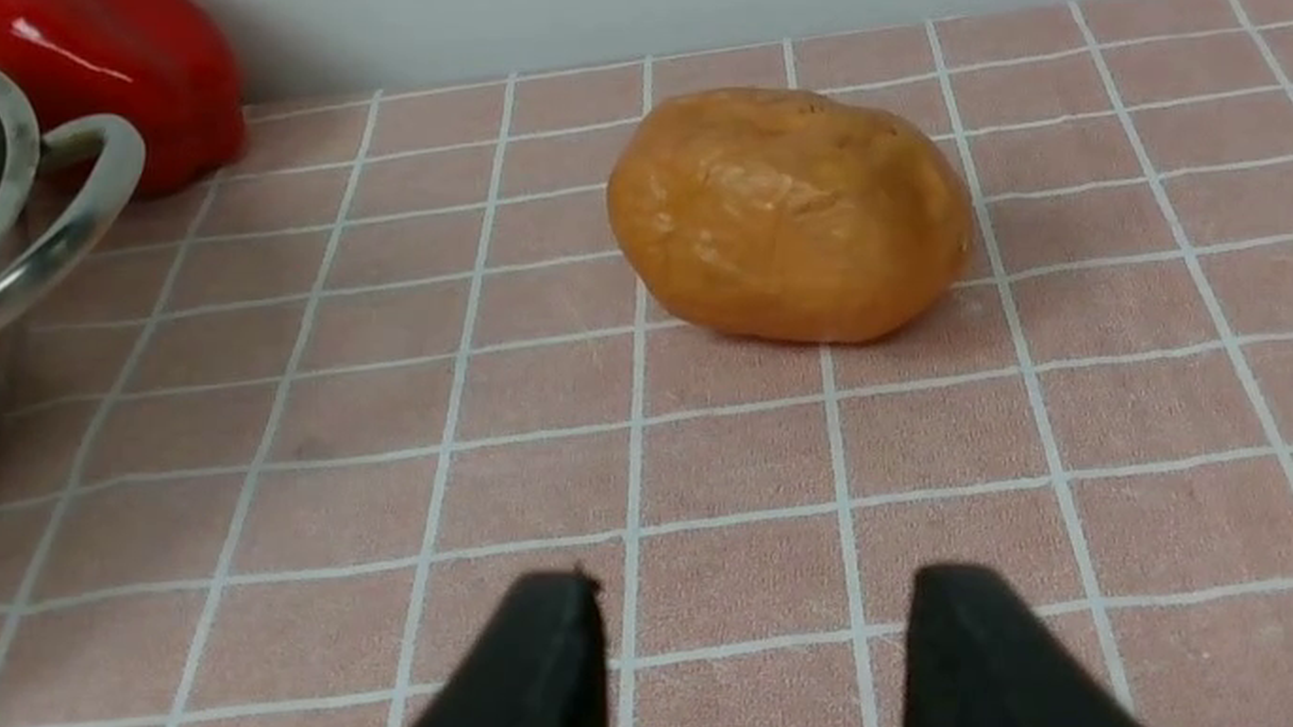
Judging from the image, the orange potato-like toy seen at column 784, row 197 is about 0.09 m long.
